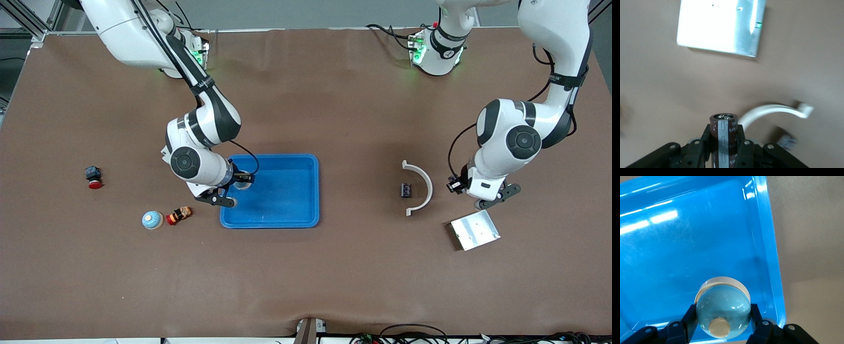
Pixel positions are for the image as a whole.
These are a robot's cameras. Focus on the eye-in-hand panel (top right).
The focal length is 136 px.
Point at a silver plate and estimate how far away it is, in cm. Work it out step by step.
Location: (722, 26)
Edges: (678, 17), (761, 28)
Size in pixels = √((761 - 678)² + (28 - 17)²) = 84 px
Real size ≈ 13.2 cm
Distance = focal length · real size / size in pixels = 136 · 13.2 / 84 = 21.4 cm
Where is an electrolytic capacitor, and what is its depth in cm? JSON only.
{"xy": [724, 127], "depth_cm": 12.6}
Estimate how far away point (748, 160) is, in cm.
8.8
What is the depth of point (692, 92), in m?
0.273
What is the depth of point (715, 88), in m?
0.268
